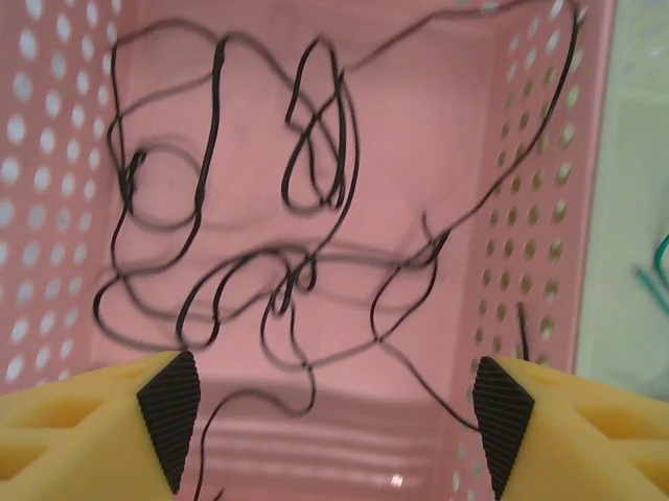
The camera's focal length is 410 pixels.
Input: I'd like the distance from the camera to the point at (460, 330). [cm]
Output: 21.9 centimeters.
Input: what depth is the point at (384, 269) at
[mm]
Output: 217 millimeters.
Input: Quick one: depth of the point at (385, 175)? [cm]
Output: 21.6 centimeters.
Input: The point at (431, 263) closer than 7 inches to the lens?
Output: No.
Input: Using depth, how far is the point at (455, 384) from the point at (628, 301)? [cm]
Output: 11.0 centimeters.
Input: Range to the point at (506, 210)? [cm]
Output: 19.3 centimeters.
